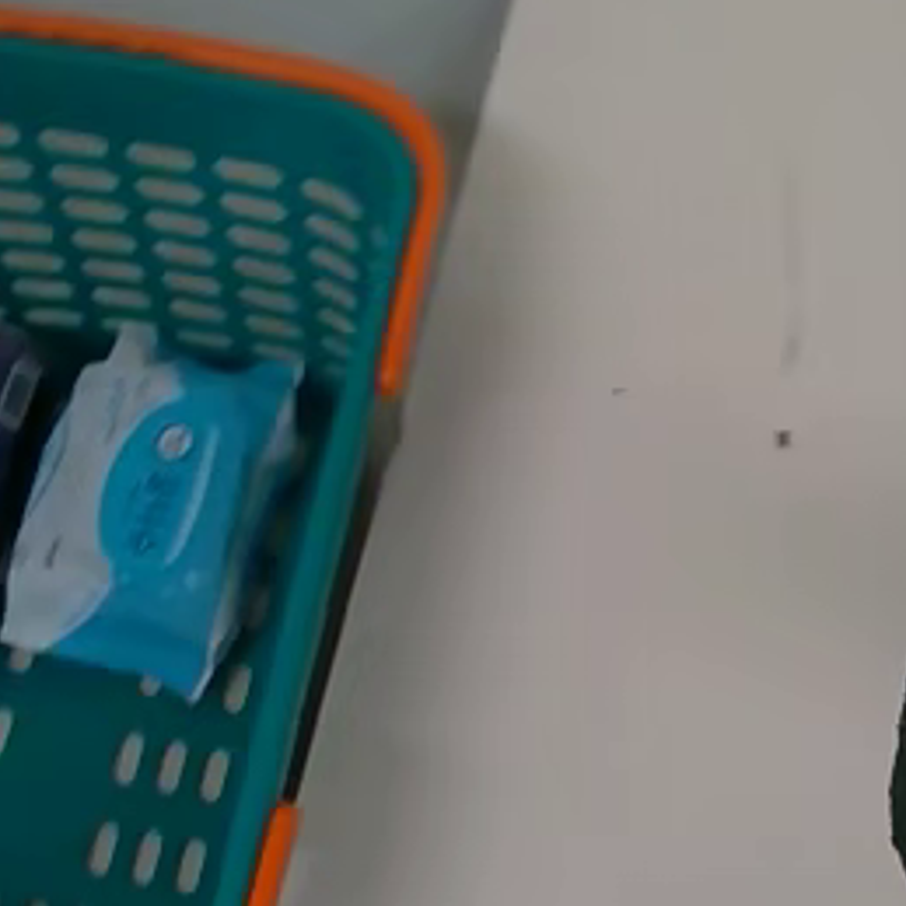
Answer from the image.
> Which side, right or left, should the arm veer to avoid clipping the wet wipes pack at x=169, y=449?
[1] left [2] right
[2]
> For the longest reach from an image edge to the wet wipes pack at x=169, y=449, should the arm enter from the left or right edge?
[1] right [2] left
[1]
